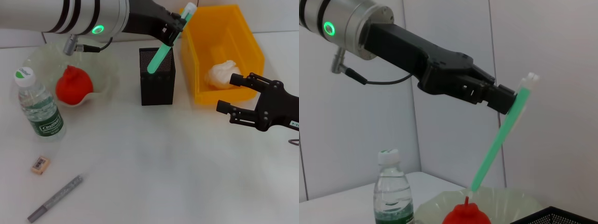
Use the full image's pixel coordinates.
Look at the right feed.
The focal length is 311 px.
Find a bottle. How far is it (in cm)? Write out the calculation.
Location: (393, 195)
Edge pixels: (374, 188), (410, 185)
Size in the image = sqrt((410 - 374)^2 + (188 - 185)^2) = 36 px
Physical size ≈ 5.4 cm
Distance from the camera = focal length * physical size / size in the image = 311 * 5.4 / 36 = 46.7 cm
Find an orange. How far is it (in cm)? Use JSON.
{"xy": [468, 215], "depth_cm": 49.2}
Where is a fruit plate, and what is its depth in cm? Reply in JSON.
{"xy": [516, 201], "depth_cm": 59.4}
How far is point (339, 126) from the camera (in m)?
0.89
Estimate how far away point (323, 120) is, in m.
0.87
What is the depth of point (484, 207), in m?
0.61
